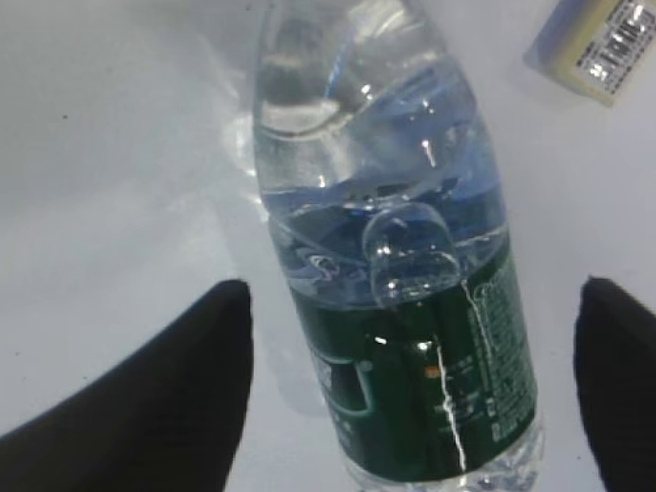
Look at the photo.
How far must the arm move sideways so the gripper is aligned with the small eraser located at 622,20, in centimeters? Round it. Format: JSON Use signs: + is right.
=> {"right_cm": 6}
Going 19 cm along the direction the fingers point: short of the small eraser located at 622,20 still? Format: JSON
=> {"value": false}
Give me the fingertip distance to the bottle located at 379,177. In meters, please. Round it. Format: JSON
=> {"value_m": 0.03}
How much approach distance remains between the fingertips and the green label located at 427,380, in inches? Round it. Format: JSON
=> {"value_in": 1}
